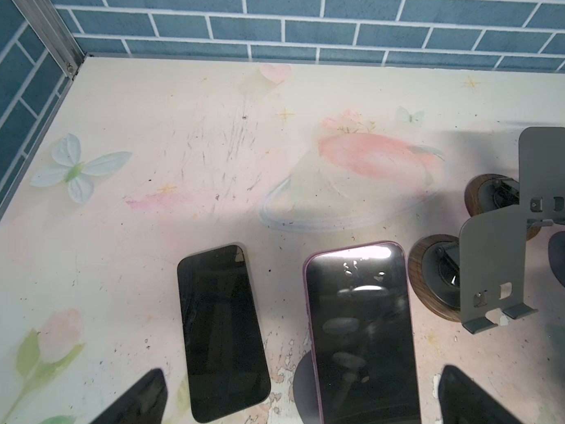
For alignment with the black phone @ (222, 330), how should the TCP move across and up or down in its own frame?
7.5 cm to the left; 12.8 cm down

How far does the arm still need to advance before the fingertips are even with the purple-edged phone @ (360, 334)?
7.1 cm

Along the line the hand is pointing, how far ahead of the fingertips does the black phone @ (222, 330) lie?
14.0 cm

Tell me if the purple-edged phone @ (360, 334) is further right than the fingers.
yes

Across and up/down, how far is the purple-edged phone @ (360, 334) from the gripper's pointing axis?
4.2 cm to the right; 5.8 cm down

